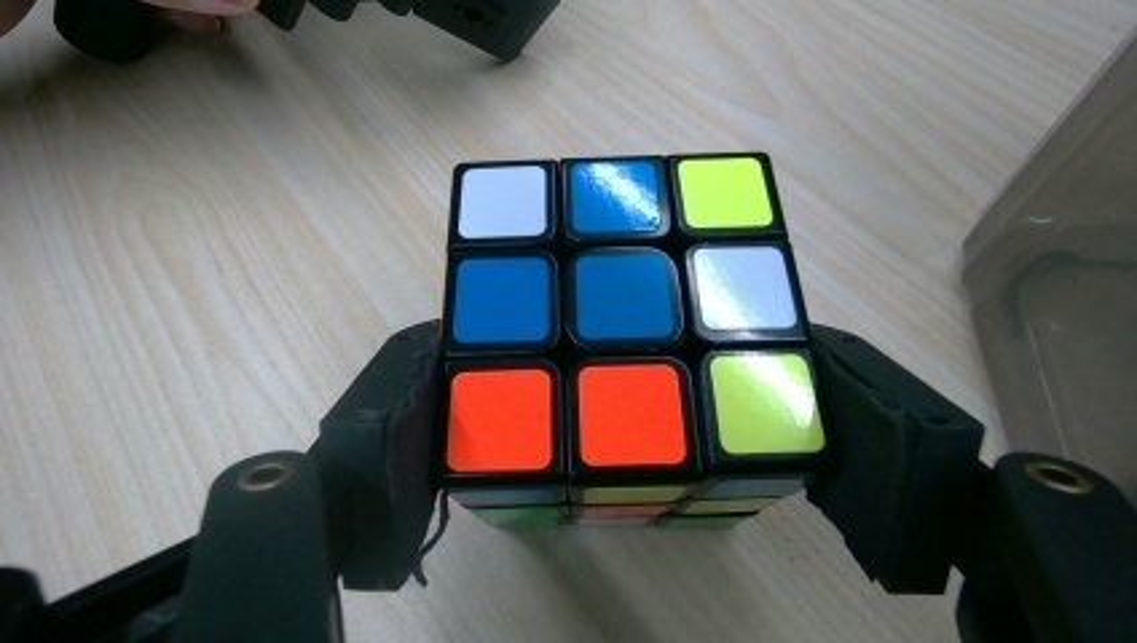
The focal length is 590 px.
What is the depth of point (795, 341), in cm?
8.4
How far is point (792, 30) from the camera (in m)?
0.197
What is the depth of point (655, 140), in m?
0.177
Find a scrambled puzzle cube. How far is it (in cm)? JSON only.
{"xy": [634, 419], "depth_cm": 7.9}
